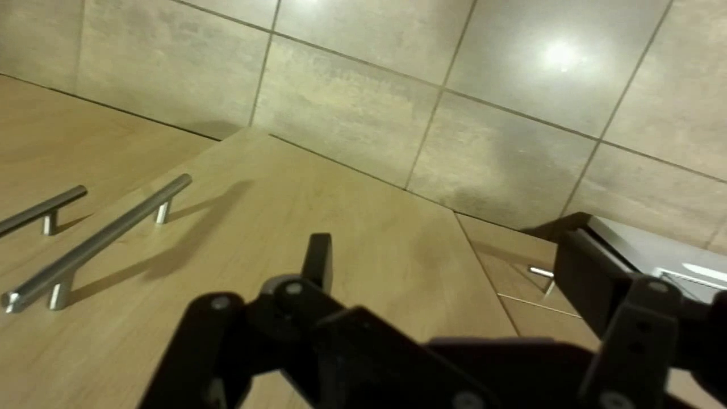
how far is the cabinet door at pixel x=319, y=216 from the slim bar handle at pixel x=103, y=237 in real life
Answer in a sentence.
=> It comes to 12.2 inches.
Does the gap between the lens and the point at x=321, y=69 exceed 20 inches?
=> yes
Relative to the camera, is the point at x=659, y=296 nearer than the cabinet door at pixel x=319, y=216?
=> yes
